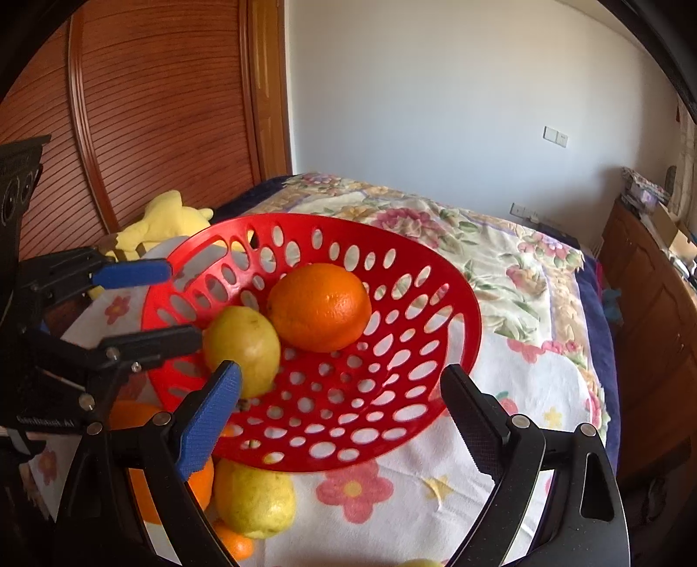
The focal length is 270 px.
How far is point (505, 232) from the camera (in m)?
0.918
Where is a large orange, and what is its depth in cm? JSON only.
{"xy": [318, 308], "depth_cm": 20.7}
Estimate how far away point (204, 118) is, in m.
0.746
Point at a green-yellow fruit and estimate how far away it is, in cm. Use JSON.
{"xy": [240, 335], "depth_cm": 18.4}
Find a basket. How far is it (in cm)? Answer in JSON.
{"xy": [335, 410], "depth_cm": 21.0}
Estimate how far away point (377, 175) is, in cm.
189.3
